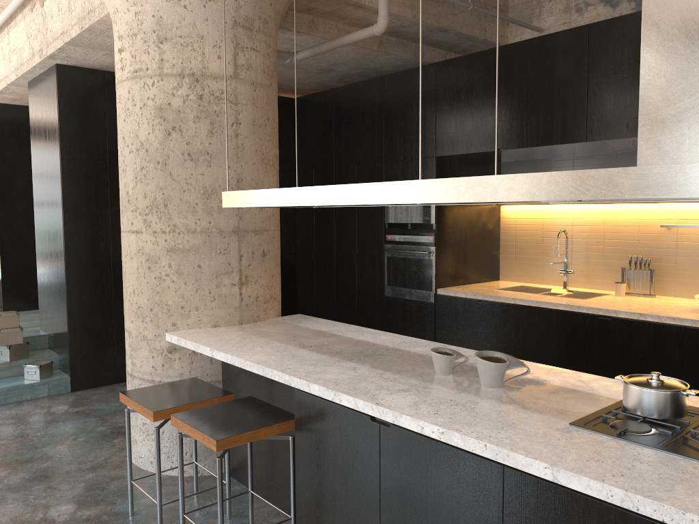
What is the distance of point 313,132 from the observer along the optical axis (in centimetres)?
689

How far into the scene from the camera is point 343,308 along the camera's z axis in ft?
21.9

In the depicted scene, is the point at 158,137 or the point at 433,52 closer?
the point at 158,137

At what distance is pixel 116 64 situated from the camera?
391 centimetres

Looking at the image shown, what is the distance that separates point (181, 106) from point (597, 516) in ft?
10.2

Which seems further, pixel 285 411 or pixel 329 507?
pixel 285 411

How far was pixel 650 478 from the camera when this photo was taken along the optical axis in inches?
64.0

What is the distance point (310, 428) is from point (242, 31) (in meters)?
2.51

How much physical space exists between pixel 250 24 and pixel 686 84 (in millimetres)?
2844

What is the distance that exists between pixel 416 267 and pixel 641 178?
4.14 m

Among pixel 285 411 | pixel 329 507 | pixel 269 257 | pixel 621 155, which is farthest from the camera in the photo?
pixel 621 155

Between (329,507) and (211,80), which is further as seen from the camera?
(211,80)

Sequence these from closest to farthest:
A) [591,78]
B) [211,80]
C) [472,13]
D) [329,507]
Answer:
[329,507] → [211,80] → [591,78] → [472,13]

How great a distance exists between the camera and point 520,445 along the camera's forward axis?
6.11ft

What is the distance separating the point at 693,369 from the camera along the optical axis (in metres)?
3.99

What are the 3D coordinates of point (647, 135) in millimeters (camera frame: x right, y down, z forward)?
(856, -364, 1739)

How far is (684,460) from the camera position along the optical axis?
5.72 ft

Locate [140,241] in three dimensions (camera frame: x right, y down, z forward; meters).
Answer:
(-1.31, -0.13, 3.81)

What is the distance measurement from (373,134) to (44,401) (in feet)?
13.1

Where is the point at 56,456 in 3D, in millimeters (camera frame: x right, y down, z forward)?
(-2017, 1344, 4175)

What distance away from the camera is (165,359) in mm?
3811

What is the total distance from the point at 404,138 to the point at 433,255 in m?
1.17

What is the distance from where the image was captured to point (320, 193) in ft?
9.14
